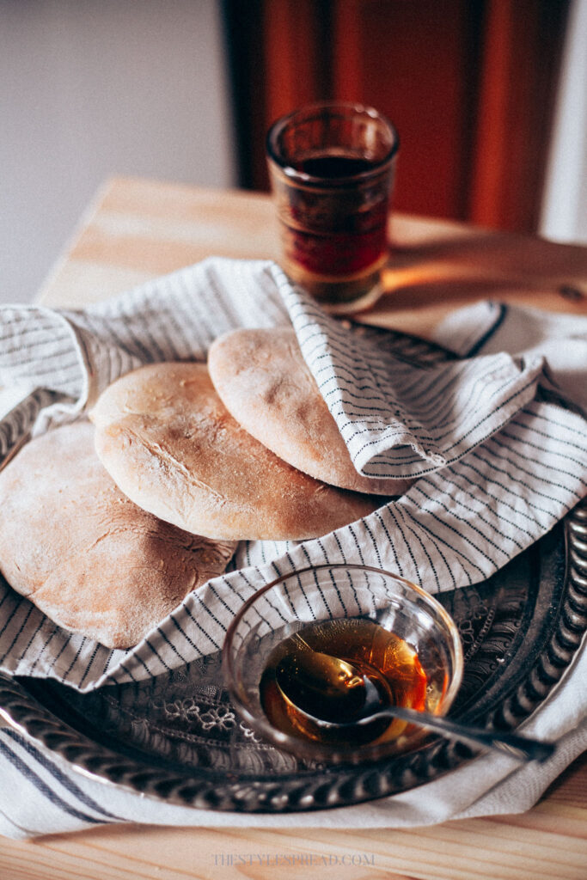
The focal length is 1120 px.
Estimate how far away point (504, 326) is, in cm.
64.7
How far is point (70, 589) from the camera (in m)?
0.485
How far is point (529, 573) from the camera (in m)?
0.517
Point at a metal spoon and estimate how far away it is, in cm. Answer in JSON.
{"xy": [367, 704], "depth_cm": 45.8}
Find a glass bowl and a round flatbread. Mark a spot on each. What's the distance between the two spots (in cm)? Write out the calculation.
Glass bowl: pixel (353, 637), depth ≈ 48.3 cm
Round flatbread: pixel (207, 463), depth ≈ 49.8 cm
Difference in the image plane ≈ 9.8 cm
Depth difference = 49.8 - 48.3 = 1.5 cm
Distance = √(difference in the image plane² + depth difference²) = √(9.8² + 1.5²) = 9.9 cm
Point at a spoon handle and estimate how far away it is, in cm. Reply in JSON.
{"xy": [472, 734], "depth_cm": 42.2}
